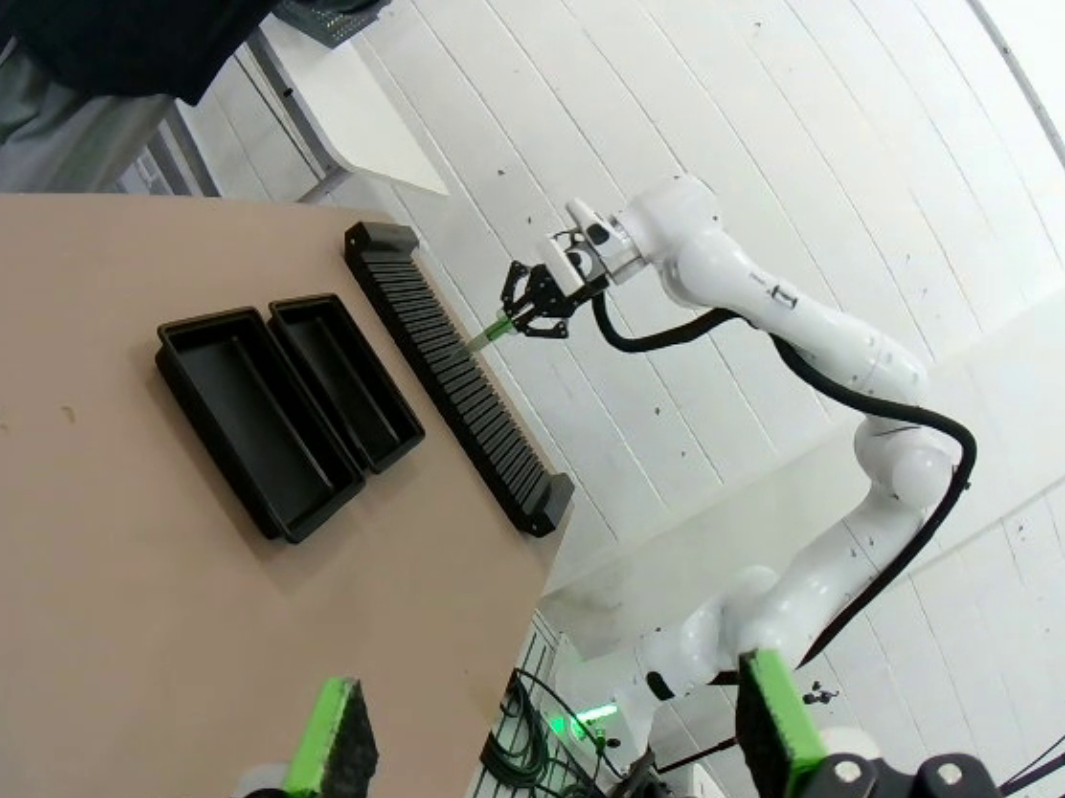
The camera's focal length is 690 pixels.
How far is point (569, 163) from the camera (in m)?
1.891
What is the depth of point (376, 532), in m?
0.608
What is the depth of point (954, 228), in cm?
172.1
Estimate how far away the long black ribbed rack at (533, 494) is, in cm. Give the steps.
Actual size ≈ 47.3 cm
Opposite edges: (363, 222), (555, 526)
Apparent size = √((555 - 363)² + (526 - 222)²) = 360 px
Distance = focal length × actual size / apparent size = 690 × 47.3 / 360 = 90.7 cm
